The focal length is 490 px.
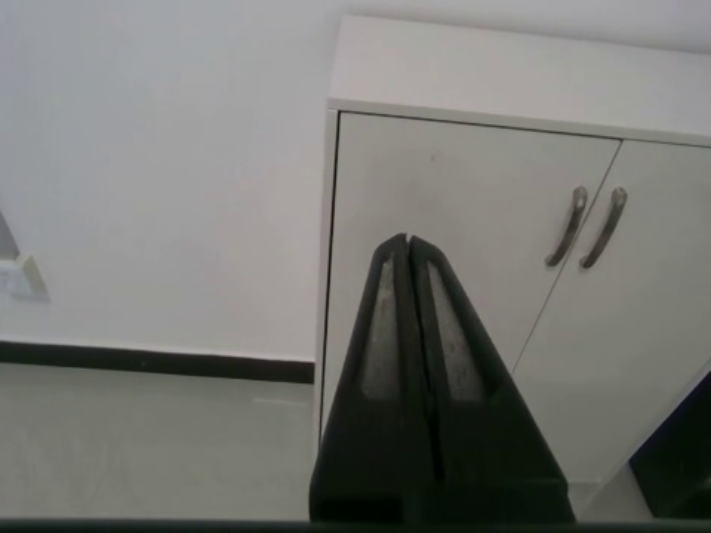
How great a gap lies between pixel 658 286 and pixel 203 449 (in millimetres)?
773

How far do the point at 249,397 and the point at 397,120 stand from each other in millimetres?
744

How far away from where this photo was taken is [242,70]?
2.014ft

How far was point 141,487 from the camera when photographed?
2.736 feet

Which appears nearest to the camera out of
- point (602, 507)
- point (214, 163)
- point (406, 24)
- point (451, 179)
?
point (451, 179)

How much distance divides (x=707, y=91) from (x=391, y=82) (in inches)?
12.79

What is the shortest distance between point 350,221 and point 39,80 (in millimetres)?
489

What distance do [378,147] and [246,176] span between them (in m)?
0.37

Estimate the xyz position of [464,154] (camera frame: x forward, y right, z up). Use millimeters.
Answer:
(385, 86, 88)

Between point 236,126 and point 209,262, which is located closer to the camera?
point 236,126

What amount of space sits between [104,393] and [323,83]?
0.73m

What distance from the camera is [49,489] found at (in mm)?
825

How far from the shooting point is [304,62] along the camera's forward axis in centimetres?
60.3

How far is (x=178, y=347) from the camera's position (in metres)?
0.95

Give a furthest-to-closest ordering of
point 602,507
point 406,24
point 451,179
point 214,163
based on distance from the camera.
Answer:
point 602,507, point 214,163, point 406,24, point 451,179

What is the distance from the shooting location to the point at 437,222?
0.43 meters

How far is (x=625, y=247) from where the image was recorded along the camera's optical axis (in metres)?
0.45

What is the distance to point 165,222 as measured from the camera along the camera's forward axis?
30.04 inches

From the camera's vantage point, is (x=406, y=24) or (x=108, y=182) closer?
(x=406, y=24)

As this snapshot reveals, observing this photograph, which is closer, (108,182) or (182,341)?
(108,182)

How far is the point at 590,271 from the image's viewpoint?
47.2 centimetres

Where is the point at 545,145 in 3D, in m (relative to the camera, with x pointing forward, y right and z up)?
(0.381, 0.150, 0.095)

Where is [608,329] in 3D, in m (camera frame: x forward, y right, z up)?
(0.527, 0.277, -0.069)
